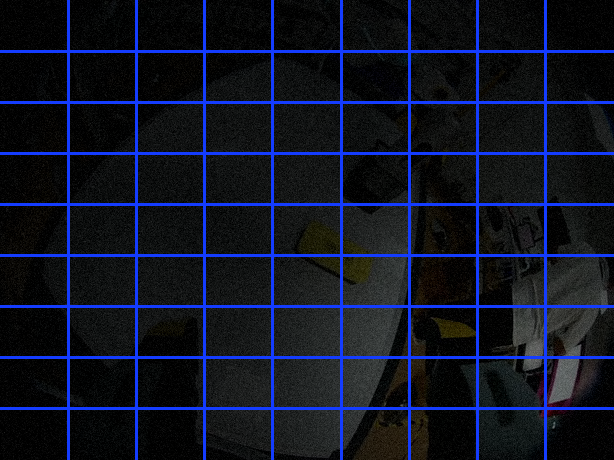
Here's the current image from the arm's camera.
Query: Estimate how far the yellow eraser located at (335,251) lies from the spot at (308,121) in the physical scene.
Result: 30.1 cm
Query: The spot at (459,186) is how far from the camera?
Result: 225.9 cm
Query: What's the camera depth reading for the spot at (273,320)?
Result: 23.3 cm
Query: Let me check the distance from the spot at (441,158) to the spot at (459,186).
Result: 283.8 cm
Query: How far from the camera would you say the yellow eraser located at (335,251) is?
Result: 27.4 cm
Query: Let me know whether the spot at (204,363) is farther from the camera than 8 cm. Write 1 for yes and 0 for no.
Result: 1
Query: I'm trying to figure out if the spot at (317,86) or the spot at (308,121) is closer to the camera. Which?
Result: the spot at (308,121)
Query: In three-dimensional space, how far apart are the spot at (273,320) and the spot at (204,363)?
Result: 10.6 cm
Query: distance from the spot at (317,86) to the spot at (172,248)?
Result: 56.5 cm
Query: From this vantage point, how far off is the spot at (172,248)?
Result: 21.2 cm
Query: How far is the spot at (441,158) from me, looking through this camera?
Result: 23.0 cm
